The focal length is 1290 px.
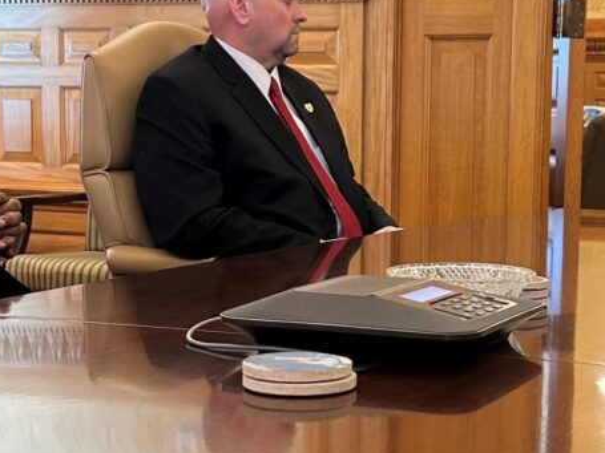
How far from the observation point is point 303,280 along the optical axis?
4.83 feet

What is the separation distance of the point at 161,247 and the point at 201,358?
1461 mm

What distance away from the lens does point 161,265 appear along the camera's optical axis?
2320 millimetres

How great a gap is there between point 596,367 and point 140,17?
3960mm

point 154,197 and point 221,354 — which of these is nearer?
point 221,354

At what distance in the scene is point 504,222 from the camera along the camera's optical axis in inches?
91.8

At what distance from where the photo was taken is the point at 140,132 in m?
2.55

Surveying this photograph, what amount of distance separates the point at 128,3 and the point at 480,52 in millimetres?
1373

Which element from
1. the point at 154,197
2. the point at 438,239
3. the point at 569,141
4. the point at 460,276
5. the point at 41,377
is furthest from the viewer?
the point at 569,141

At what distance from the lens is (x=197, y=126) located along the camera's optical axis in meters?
2.55

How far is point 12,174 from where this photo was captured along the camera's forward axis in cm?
501

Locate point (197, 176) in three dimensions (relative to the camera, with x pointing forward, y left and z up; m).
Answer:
(2.51, 0.20, 0.10)

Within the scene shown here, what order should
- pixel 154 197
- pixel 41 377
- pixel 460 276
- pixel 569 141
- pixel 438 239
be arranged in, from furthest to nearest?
pixel 569 141, pixel 154 197, pixel 438 239, pixel 460 276, pixel 41 377

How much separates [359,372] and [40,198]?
10.4 feet

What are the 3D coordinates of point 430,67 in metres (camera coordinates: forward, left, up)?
(4.31, -0.43, 0.54)

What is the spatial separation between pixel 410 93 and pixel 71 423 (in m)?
3.60

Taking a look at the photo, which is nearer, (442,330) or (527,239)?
(442,330)

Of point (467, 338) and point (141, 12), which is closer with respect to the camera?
point (467, 338)

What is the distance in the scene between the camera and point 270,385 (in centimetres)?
88

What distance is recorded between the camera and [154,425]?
80cm

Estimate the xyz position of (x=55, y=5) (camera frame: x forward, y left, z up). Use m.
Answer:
(4.87, 0.92, 0.82)

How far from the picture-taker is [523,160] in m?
4.18

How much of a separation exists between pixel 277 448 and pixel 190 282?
76cm
